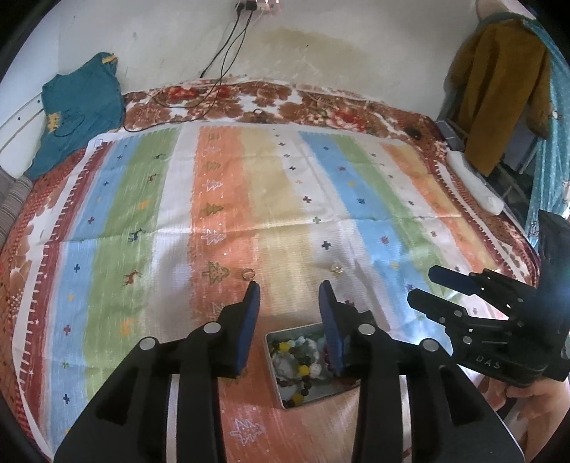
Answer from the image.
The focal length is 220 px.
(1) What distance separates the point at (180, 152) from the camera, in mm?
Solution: Approx. 474 mm
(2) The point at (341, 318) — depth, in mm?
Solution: Approx. 89 mm
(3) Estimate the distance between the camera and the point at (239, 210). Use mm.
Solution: Approx. 402 mm
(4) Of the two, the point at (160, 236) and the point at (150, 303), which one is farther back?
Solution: The point at (160, 236)
